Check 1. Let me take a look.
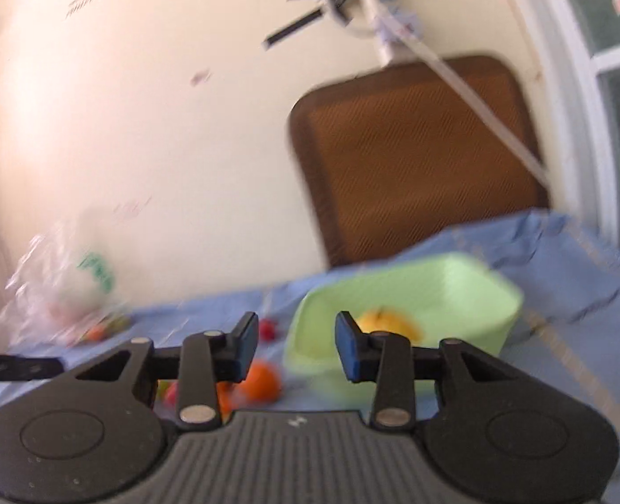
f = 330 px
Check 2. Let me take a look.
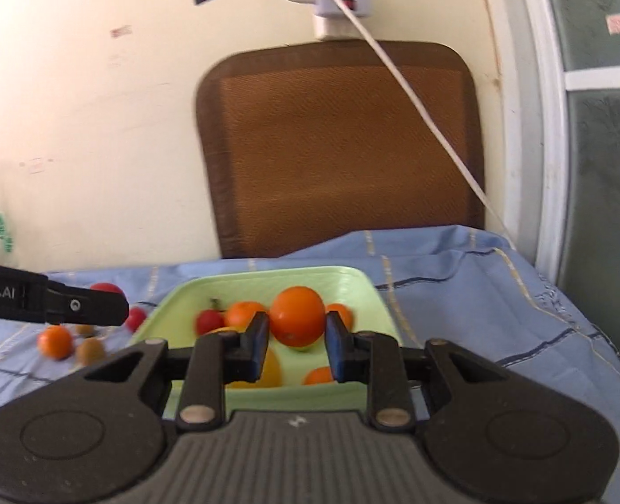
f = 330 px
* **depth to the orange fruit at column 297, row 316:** 135 mm.
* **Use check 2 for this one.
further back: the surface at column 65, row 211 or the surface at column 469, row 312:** The surface at column 65, row 211.
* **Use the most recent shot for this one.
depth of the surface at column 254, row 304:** 289 mm.
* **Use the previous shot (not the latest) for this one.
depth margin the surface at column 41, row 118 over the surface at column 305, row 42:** 91 mm.
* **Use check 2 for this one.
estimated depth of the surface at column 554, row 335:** 226 mm.
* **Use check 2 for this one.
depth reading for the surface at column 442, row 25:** 368 mm.
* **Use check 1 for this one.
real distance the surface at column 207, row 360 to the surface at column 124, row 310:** 606 mm.
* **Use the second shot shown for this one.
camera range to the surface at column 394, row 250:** 426 mm.
